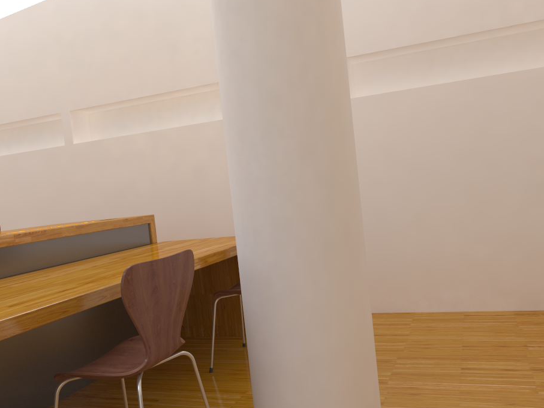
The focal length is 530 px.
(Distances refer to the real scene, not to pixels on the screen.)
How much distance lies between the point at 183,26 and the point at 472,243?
95.5 inches

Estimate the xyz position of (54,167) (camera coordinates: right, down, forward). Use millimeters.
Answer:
(-1742, -296, 4257)

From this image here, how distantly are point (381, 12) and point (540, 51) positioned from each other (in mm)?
970

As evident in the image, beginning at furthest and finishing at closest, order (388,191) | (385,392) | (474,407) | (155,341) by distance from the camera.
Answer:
(388,191) > (385,392) > (474,407) > (155,341)

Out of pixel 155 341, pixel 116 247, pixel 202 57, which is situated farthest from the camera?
pixel 202 57

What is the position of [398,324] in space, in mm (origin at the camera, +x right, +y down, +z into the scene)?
(739, 702, 3101)

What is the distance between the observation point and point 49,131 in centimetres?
453

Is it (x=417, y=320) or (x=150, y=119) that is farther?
(x=150, y=119)

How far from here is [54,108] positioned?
4.22 metres

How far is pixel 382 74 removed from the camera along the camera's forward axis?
11.6 ft

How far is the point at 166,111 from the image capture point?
4121 mm

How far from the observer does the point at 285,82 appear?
5.14 ft

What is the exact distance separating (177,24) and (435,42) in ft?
5.82

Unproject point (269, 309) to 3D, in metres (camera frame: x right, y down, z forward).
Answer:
(-0.01, 0.32, 1.62)

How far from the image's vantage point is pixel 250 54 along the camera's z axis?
1.59 metres

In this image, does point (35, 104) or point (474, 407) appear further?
point (35, 104)

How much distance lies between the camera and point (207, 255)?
233cm

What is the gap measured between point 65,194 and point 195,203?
3.84 feet

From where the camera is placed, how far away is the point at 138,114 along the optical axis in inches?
166

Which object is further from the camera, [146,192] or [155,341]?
[146,192]

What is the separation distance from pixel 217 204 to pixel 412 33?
1.70 metres

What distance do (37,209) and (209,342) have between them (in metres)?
2.13

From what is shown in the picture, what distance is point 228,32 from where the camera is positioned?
1.63 meters
